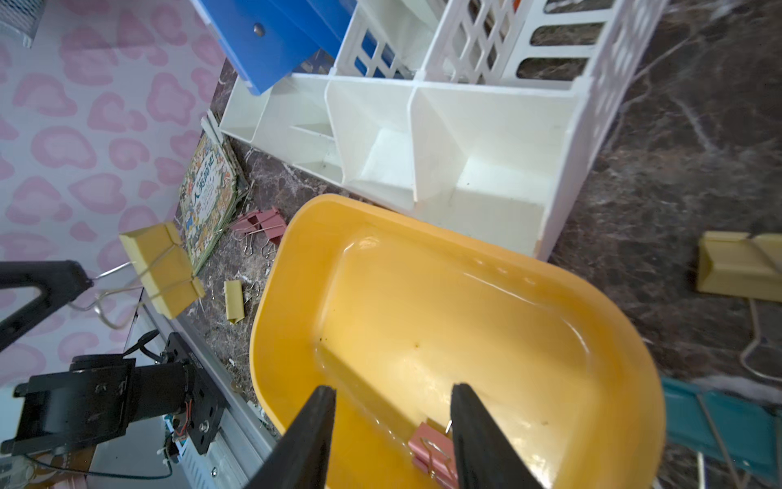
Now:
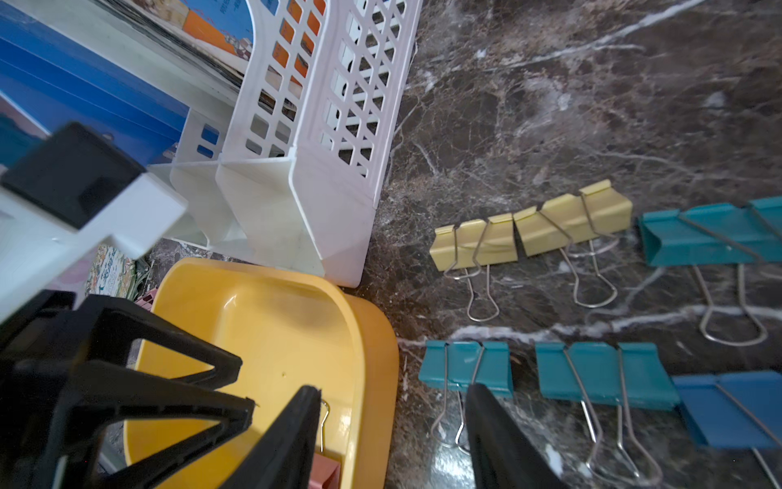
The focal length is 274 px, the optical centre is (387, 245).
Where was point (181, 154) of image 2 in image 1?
[341, 65]
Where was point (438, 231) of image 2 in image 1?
[710, 236]
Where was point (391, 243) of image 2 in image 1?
[604, 232]
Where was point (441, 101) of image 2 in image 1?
[743, 38]
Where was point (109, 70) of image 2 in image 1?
out of view
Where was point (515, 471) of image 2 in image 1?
on the gripper
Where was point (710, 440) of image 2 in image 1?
out of view
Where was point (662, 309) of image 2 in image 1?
out of view
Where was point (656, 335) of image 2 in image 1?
out of view
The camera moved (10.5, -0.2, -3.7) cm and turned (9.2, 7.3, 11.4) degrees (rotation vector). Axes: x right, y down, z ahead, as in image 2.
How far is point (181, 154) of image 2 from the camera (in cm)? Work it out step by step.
In image 1: (341, 65)
Lens distortion: small, but non-square pixels can throw off triangulation
Estimated depth: about 24.5 cm
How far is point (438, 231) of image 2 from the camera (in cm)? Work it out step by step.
In image 1: (710, 236)
Lens distortion: small
Without the rotation = (710, 236) rotated by (-9.2, -7.3, -11.4) degrees = (632, 226)
Parallax in x = 632 - 438 = 194 px
Pixels from centre = 632 - 387 = 245 px
Depth = (focal length * move right - pixels from centre * move ahead) / parallax = (274 * 10.5 - 245 * (-3.7)) / 194 = (2877 - (-906.5)) / 194 = 3783.5 / 194 = 19.5 cm
